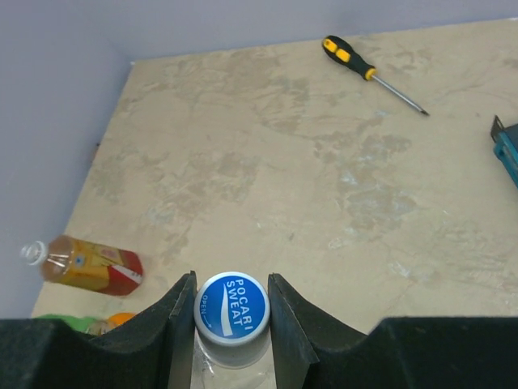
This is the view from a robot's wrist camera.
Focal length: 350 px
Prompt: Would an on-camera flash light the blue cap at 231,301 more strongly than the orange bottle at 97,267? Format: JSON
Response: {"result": "yes"}

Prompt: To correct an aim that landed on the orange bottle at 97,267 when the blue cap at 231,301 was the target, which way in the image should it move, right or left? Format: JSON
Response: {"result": "right"}

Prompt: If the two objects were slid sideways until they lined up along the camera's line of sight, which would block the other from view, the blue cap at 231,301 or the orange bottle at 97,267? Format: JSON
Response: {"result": "the blue cap"}

